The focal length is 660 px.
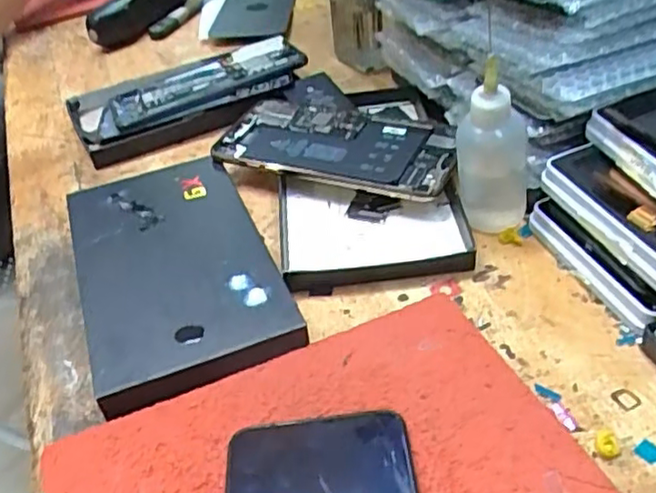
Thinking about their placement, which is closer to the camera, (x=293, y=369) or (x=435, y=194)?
(x=293, y=369)

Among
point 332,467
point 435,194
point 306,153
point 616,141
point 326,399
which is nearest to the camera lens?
point 332,467

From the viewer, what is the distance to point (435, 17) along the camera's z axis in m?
0.378

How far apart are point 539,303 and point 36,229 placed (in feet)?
1.002

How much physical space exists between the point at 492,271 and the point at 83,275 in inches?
8.55

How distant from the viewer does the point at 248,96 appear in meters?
0.469

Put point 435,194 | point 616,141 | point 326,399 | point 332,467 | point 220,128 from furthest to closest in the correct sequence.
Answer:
point 220,128
point 435,194
point 616,141
point 326,399
point 332,467

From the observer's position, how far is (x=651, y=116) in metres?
0.329

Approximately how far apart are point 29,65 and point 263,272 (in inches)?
15.73

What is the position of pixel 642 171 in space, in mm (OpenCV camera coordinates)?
(148, -35, 311)

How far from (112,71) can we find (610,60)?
0.446m

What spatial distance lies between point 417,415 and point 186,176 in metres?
0.216

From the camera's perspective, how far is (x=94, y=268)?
353 millimetres

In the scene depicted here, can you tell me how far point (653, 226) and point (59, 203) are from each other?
35.0cm

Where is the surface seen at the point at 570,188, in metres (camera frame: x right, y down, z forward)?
(0.120, -0.028, 0.326)

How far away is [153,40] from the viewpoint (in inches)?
23.42

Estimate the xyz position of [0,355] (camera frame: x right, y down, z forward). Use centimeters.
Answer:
(-58.1, 19.2, 117.1)

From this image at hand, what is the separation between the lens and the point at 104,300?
33.5cm

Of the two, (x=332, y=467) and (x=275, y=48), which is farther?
(x=275, y=48)

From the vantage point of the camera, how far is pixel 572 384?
28.8cm

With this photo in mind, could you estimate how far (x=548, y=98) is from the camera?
0.326 m

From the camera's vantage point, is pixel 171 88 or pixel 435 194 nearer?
pixel 435 194

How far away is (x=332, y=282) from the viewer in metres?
0.349
